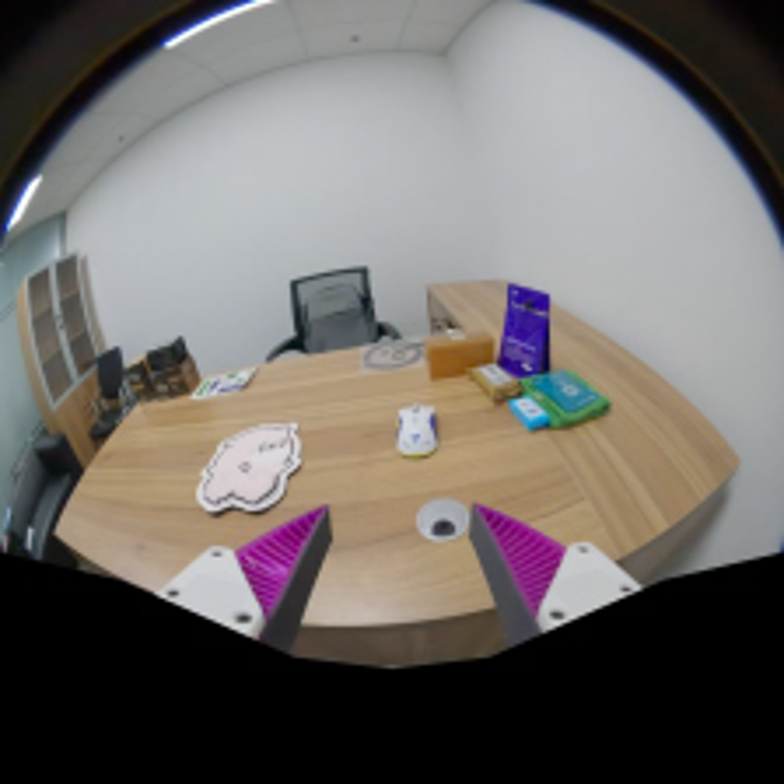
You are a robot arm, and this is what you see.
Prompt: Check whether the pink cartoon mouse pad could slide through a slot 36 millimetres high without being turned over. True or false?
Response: True

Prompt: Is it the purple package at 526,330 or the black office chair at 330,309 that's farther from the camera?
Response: The black office chair

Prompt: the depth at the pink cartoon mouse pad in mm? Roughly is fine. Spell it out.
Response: Four hundred sixty-four millimetres

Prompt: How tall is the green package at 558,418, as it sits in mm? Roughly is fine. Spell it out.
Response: Twenty-seven millimetres

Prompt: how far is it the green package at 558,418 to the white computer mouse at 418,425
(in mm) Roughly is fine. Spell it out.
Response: Two hundred thirty-nine millimetres

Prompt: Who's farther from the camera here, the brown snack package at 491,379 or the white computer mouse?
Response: The brown snack package

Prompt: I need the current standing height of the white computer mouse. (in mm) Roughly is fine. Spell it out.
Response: Thirty-five millimetres

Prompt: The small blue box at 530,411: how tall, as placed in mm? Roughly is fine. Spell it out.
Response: Twenty-three millimetres

